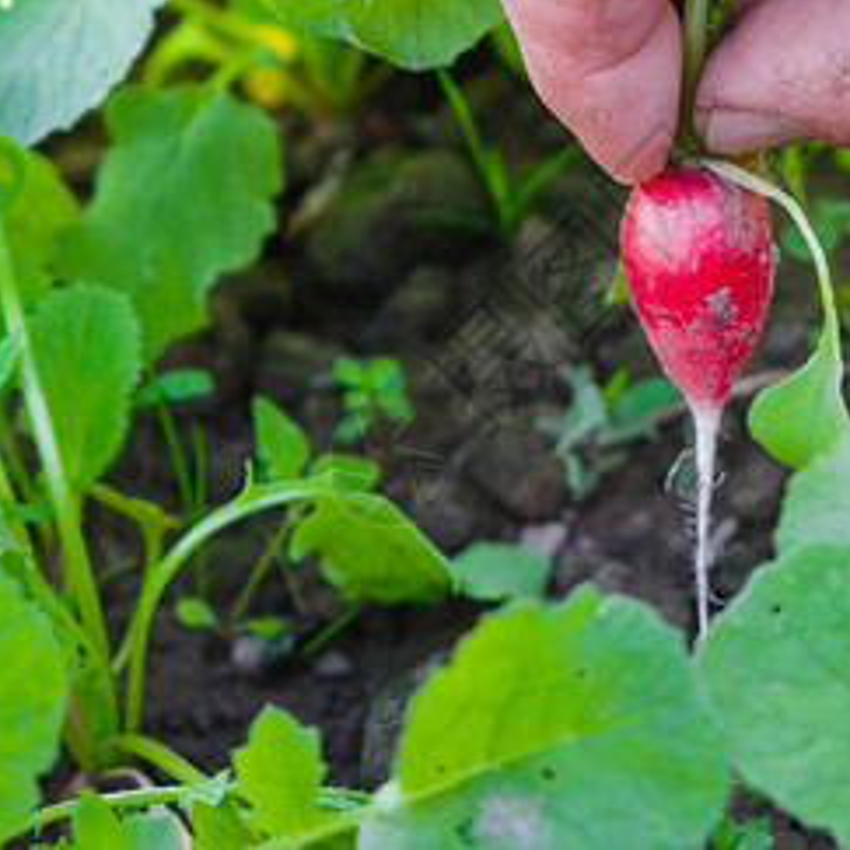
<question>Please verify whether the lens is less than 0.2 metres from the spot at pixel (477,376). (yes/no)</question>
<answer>no</answer>
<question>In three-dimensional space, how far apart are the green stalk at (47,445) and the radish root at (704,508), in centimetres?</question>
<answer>approx. 9.5 centimetres</answer>
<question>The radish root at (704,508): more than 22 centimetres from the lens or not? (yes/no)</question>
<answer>yes</answer>
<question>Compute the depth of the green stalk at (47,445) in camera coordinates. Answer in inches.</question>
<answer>approx. 14.2 inches</answer>
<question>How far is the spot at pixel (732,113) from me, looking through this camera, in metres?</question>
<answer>approx. 0.313 metres</answer>
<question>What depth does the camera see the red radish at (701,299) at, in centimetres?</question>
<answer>approx. 32.3 centimetres</answer>
